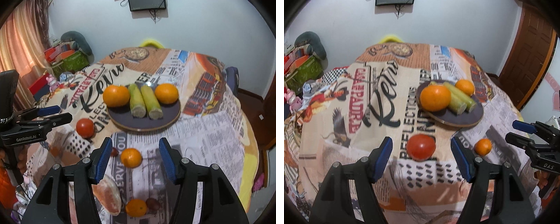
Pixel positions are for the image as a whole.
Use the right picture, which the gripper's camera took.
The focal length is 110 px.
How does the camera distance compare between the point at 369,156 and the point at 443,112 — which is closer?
the point at 369,156

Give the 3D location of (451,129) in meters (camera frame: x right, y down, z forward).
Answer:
(0.067, 0.042, 0.232)

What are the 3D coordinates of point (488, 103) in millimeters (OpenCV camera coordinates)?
(224, -25, 310)

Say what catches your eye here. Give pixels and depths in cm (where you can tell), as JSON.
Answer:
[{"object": "small orange", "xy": [482, 146], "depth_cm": 18.1}, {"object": "dark round plate", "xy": [461, 119], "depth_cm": 24.7}, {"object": "brown door", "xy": [529, 57]}, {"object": "red tomato", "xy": [421, 148], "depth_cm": 16.0}]

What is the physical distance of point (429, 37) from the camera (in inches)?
42.92

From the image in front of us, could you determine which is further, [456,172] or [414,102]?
[414,102]

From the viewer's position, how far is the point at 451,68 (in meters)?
0.421

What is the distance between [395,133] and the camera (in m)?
0.209

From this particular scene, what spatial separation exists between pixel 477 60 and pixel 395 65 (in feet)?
5.619

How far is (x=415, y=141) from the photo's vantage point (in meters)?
0.167

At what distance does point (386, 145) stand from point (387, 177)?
3.71 inches

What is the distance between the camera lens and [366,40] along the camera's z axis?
0.903 metres

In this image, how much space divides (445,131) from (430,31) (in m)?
1.289

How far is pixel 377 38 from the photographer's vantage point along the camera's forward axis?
0.938 m

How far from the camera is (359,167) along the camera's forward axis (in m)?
0.061

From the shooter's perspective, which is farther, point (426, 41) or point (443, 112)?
point (426, 41)

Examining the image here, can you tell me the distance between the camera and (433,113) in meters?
0.231

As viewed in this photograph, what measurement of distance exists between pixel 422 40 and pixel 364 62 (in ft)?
3.400
